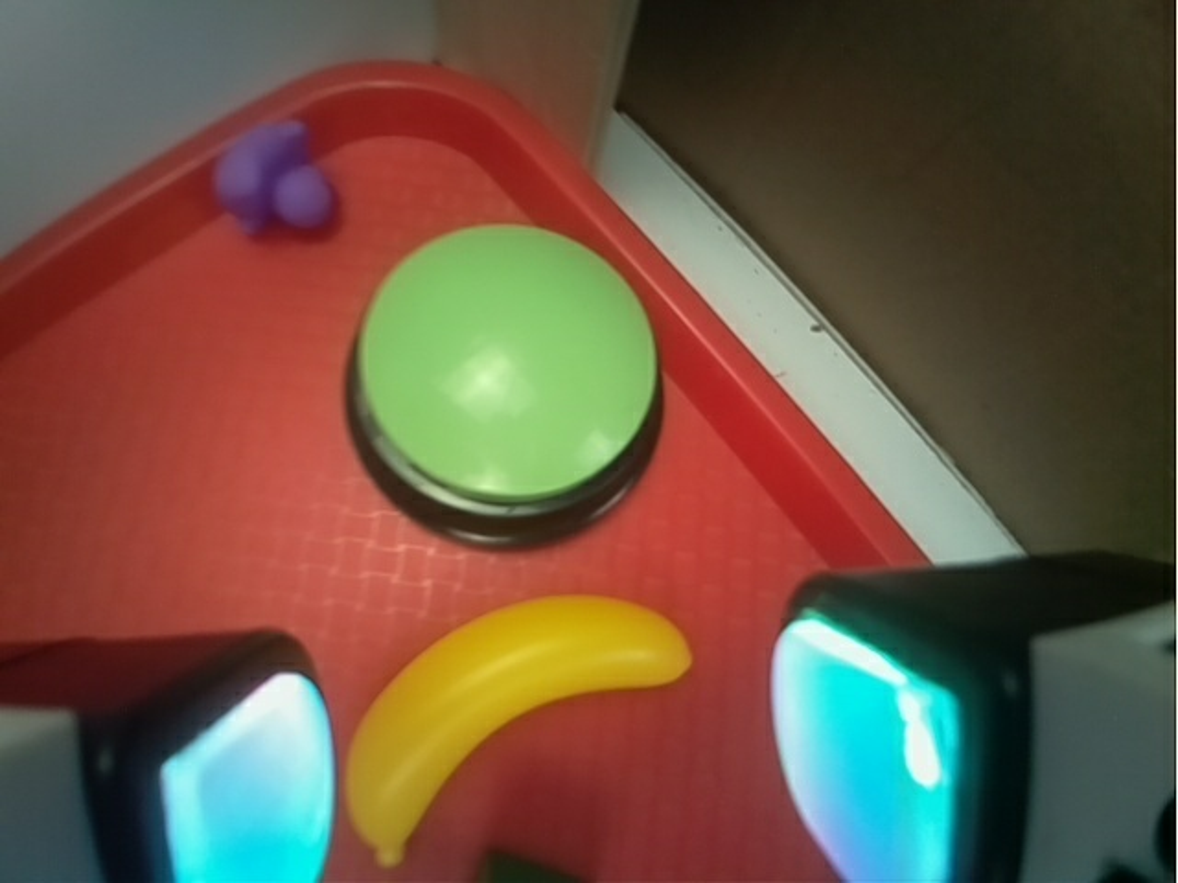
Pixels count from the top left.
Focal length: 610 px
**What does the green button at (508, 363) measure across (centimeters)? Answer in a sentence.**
The estimated width of the green button at (508, 363) is 6.8 centimeters.

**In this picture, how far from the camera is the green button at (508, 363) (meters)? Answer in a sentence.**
The camera sees the green button at (508, 363) at a depth of 0.138 meters.

